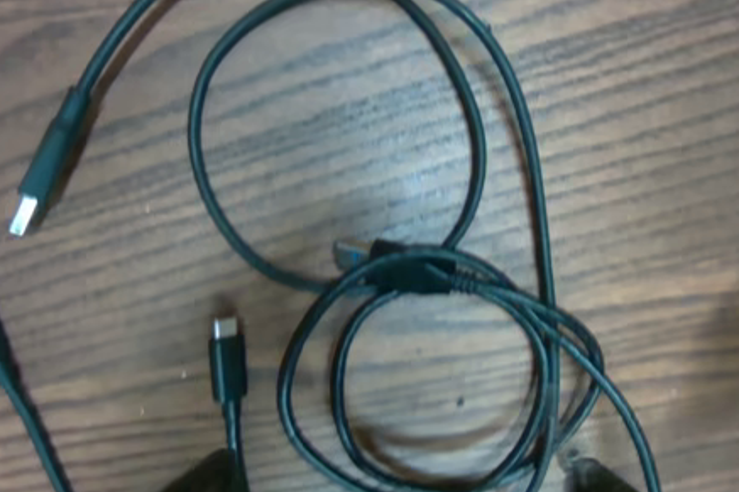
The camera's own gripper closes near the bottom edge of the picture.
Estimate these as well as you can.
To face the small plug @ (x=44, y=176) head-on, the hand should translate 4.5 inches to the left and 1.1 inches up.
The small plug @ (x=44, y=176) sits 6.6 inches from the camera.
